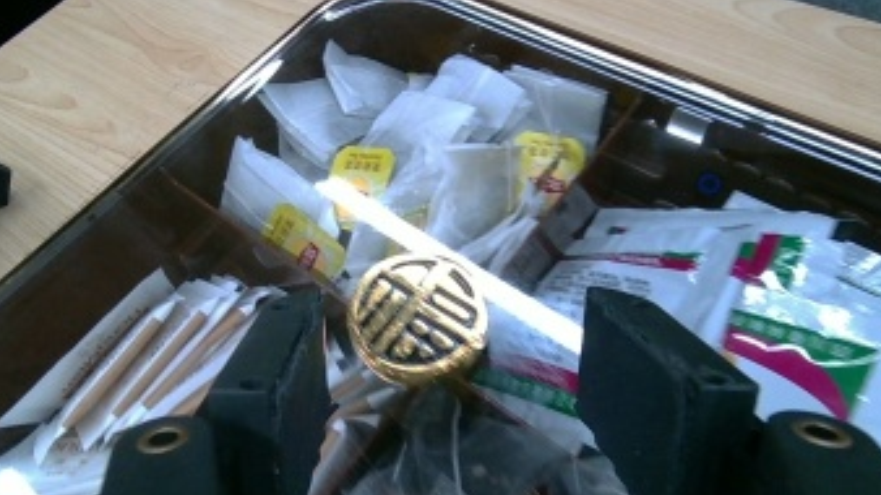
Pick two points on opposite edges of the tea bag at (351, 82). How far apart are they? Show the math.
Actual size ~ 2.9 cm
Endpoints: (326, 71), (390, 100)
Size in pixels = sqrt((390 - 326)**2 + (100 - 71)**2) = 70 px
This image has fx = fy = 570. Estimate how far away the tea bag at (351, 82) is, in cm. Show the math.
Distance from the camera = focal length * actual size / size in pixels = 570 * 2.9 / 70 = 23.6 cm
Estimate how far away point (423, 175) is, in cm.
18.8
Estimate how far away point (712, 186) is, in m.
0.204
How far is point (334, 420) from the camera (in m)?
0.154
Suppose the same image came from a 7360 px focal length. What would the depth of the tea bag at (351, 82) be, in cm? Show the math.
Distance from the camera = focal length * actual size / size in pixels = 7360 * 2.9 / 70 = 304.9 cm
